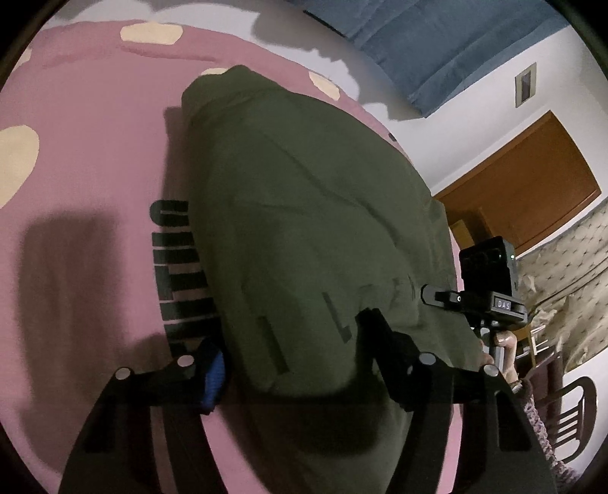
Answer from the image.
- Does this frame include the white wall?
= Yes
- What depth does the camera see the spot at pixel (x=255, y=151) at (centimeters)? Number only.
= 11.7
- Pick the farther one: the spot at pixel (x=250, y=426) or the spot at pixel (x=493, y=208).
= spot at pixel (x=493, y=208)
